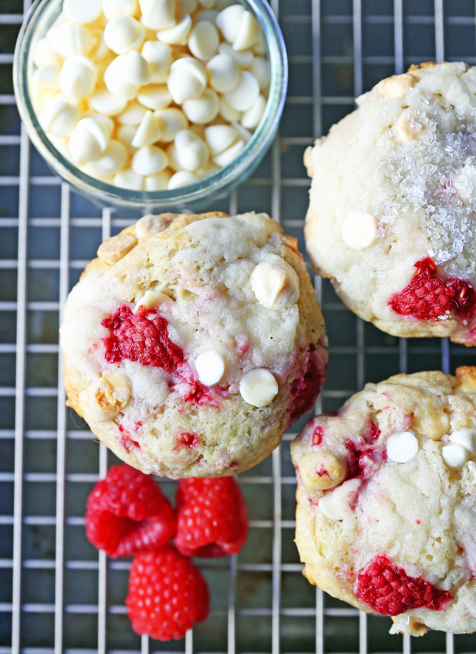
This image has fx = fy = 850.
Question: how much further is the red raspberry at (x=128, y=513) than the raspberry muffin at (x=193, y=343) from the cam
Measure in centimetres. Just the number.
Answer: 3.6

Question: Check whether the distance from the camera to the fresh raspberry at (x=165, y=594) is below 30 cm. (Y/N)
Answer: Y.

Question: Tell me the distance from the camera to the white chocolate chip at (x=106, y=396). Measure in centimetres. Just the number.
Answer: 20.1

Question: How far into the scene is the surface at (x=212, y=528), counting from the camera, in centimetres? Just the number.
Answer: 23.6

